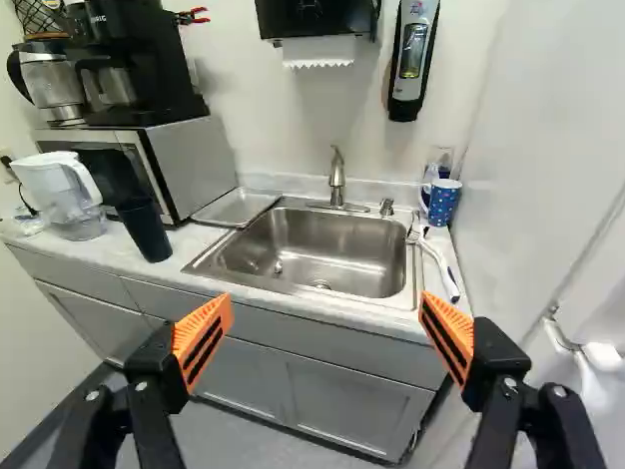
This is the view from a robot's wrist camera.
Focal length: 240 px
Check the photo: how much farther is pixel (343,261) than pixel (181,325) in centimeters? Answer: 79.6 cm
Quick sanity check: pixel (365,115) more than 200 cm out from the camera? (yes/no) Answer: no
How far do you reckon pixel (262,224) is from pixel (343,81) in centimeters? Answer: 56.4 cm
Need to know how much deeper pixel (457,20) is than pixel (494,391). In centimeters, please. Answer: 54.7 cm
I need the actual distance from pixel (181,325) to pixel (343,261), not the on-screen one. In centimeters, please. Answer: 82.3 cm
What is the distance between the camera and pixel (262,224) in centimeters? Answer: 89.9 cm
